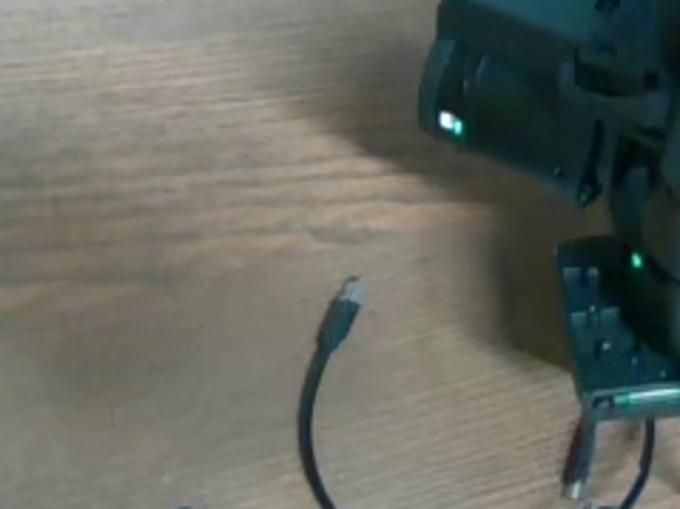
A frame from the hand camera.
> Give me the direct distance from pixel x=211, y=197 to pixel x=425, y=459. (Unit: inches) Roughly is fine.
about 6 in
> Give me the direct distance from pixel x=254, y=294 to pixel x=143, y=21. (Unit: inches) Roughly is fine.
about 6 in
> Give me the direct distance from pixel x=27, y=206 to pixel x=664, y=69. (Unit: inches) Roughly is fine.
about 12 in
